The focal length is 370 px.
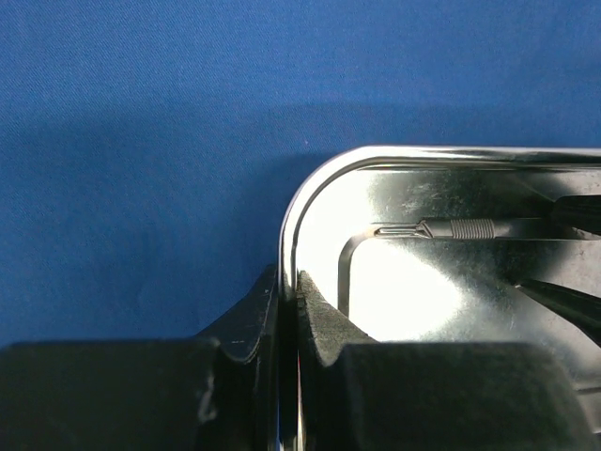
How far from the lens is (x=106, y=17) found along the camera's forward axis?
0.124 m

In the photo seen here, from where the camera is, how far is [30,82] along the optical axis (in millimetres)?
123

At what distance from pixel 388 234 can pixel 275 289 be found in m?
0.063

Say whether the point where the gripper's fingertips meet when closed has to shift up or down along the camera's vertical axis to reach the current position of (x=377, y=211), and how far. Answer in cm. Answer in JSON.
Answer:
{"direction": "up", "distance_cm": 2.5}

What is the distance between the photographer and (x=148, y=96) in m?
0.130

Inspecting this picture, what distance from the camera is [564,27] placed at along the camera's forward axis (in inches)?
6.09

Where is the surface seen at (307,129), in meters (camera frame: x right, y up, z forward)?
(0.005, 0.038, 0.143)

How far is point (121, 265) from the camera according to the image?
0.456ft

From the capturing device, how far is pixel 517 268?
0.550 feet

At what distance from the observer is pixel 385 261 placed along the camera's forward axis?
15.7 centimetres

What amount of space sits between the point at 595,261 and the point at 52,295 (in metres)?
0.240

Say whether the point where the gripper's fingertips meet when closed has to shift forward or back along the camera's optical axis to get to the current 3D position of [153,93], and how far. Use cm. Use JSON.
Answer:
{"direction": "back", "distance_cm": 1.9}

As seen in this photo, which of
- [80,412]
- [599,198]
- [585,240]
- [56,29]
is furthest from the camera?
[585,240]

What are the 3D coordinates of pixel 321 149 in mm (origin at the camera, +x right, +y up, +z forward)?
(11, 31, 145)

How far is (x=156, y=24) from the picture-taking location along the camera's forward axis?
12.7cm

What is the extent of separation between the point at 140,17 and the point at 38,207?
76 mm

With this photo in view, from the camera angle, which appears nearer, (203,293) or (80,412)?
(80,412)

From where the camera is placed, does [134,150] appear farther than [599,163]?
No

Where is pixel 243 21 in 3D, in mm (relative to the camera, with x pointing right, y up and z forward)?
(-18, 74, 131)

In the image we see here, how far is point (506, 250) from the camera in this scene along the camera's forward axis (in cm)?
16.6

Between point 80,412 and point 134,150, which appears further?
point 134,150

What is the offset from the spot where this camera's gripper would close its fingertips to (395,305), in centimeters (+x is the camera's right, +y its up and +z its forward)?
(4.7, -1.5, 1.2)

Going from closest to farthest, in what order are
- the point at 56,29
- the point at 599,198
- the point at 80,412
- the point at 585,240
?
the point at 80,412 → the point at 56,29 → the point at 599,198 → the point at 585,240

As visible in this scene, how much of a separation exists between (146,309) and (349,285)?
0.083m

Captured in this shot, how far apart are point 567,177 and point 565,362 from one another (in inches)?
3.64

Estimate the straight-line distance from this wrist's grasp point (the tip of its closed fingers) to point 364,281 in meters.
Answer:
0.033

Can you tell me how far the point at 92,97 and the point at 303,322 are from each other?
10.7 centimetres
